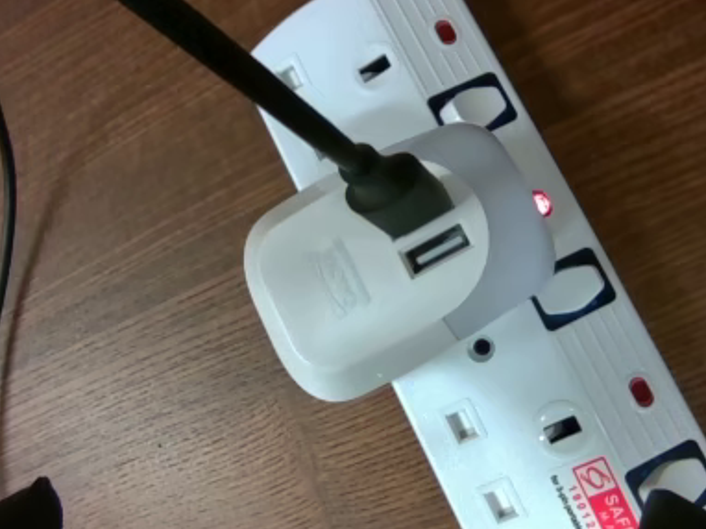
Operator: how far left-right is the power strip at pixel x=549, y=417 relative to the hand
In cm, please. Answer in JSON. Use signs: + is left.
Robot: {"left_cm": -5.1}
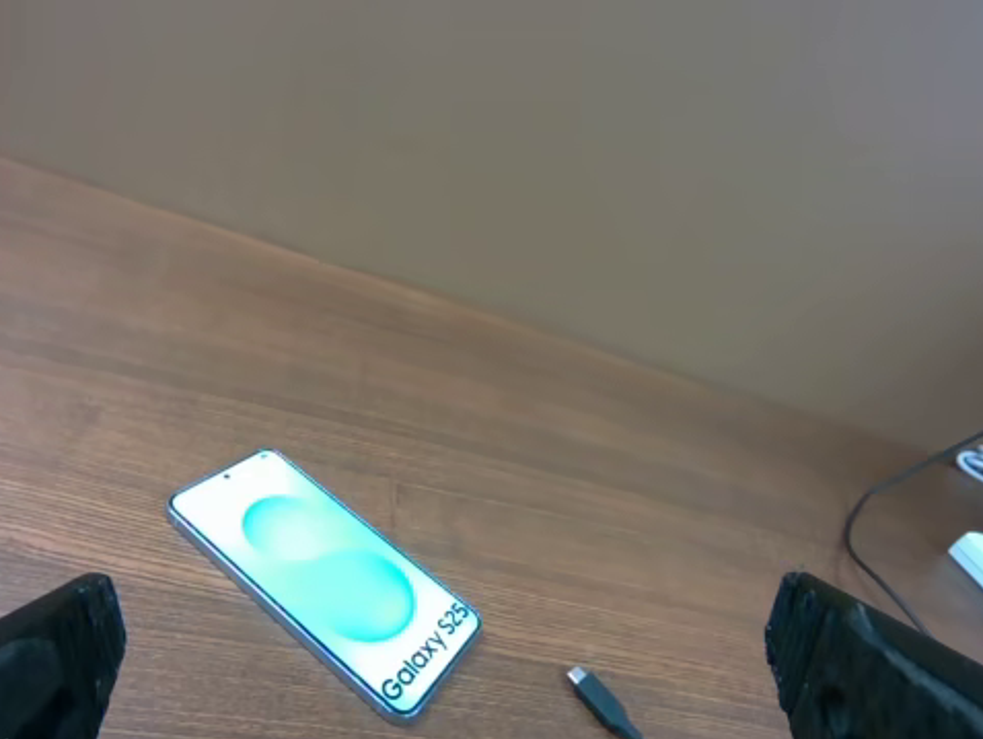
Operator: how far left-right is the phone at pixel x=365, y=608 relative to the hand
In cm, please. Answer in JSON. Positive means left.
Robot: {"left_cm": 3.9}
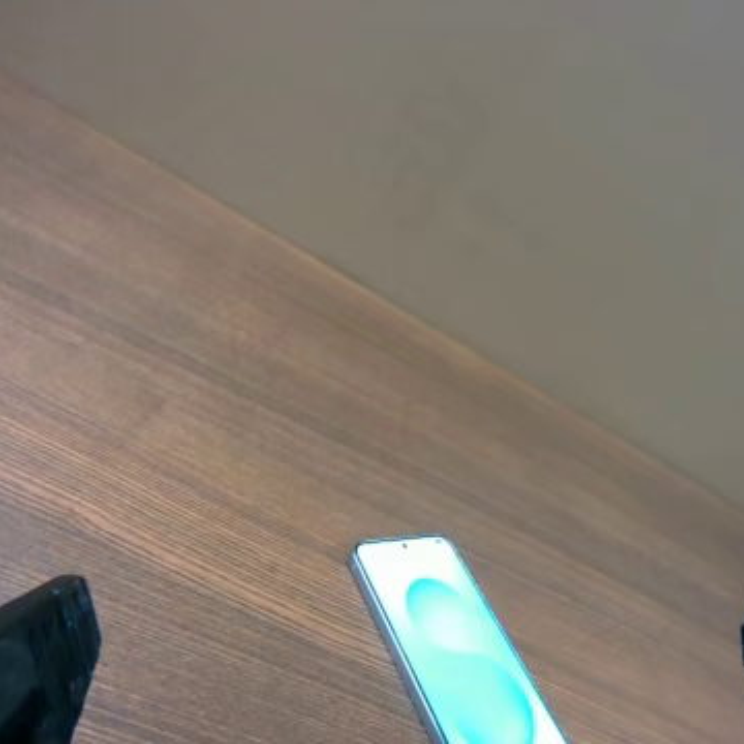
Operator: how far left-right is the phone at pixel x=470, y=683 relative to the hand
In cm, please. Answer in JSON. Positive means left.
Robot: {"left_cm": -2.0}
